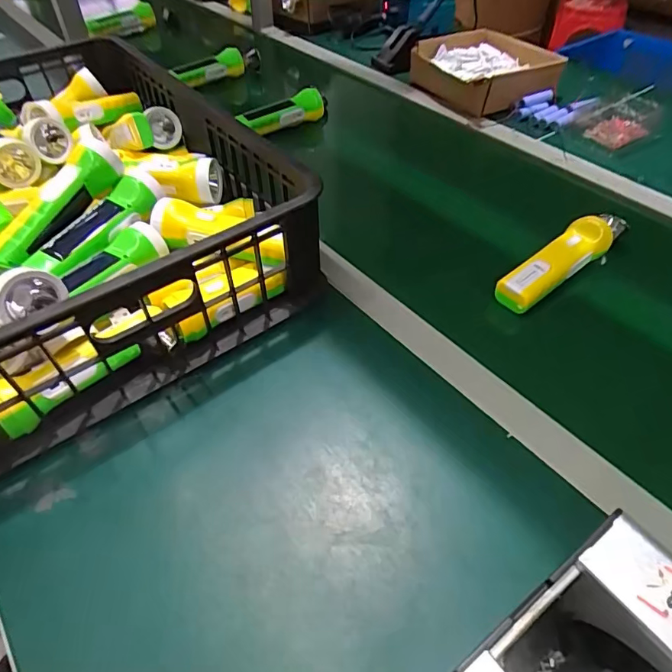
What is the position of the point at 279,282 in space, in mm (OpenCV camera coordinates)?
(-59, -56, 512)

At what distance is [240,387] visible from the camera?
0.471 metres

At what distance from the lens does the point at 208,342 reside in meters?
0.489

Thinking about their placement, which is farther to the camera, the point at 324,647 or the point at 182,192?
the point at 182,192

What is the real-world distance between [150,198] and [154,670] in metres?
0.446

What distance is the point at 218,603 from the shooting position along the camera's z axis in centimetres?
35.2

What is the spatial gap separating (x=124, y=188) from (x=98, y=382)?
0.236m

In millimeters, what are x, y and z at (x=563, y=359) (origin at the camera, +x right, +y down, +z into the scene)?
(285, 29, 604)

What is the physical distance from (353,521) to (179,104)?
568 mm

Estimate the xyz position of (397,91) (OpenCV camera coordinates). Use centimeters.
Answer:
(12.8, -50.8, 100.3)

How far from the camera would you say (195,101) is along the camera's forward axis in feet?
1.978

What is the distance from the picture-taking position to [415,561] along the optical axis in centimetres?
36.5

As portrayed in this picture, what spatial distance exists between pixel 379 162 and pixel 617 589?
28.33 inches

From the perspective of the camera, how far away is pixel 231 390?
468 mm

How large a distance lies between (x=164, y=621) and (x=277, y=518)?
105mm

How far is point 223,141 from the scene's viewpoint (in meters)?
0.584

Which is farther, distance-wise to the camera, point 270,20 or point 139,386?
point 270,20

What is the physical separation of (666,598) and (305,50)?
1.349 meters

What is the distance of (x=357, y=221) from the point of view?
824 mm

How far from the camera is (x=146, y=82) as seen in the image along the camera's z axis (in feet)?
2.391

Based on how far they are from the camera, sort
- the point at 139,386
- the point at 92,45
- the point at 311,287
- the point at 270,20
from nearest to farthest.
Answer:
the point at 139,386
the point at 311,287
the point at 92,45
the point at 270,20

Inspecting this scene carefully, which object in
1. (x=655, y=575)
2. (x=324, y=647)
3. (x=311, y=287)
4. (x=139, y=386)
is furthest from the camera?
(x=311, y=287)

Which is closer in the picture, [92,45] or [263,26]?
[92,45]
